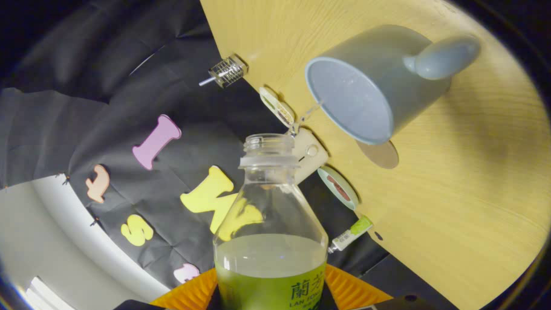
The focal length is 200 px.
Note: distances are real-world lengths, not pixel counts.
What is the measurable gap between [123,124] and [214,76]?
0.636 meters

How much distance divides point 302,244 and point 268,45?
1.523 ft

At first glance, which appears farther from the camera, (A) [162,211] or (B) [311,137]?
(A) [162,211]

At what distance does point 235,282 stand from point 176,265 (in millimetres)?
1278

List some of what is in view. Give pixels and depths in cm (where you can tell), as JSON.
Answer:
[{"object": "grey cup", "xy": [375, 84]}, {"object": "wooden table", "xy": [472, 203]}, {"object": "juice bottle", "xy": [270, 263], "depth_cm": 7.6}]

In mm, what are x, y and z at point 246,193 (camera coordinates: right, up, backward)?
(-15, -23, -99)

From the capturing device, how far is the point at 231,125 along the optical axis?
0.845 metres

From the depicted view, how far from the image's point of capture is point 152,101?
2.578ft

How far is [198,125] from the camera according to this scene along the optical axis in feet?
2.735

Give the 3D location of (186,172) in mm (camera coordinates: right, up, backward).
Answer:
(-428, -85, -869)

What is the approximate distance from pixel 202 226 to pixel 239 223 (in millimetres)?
990

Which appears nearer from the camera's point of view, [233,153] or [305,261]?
[305,261]

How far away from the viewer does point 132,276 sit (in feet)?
3.261

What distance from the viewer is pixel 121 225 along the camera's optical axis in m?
0.873

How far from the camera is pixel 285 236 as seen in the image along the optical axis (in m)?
0.084

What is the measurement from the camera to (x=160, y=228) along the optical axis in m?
0.907

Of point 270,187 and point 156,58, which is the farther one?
point 156,58

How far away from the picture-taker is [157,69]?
743 mm
